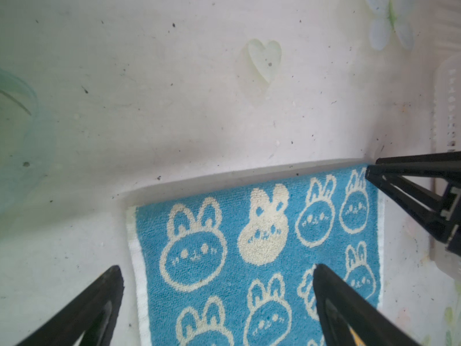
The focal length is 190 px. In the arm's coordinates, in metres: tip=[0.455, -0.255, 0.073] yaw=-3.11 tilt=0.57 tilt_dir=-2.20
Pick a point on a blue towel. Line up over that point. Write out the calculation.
Blue towel: at (232, 246)
Where the gripper would land: (191, 239)
Offset right in the picture: about 0.035 m
Offset up in the picture: about -0.011 m
Picture right, in the arm's axes = (cos(yaw), sin(yaw)) = (cos(-3.11), sin(-3.11)) = (-1.000, -0.032)
Picture up, in the arm's axes = (-sin(yaw), cos(yaw)) = (0.032, -1.000)
Move = offset right * picture right + offset up * picture up = 0.035 * (-1.000, -0.032) + (-0.011) * (0.032, -1.000) = (-0.035, 0.010) m
Goal = tip + move = (0.455, -0.255) + (-0.035, 0.010) = (0.420, -0.245) m
Length of the move = sqrt((-0.035)^2 + 0.010^2) = 0.036 m
Lined up before moving (within 0.02 m)? 0.036 >= 0.02, so no
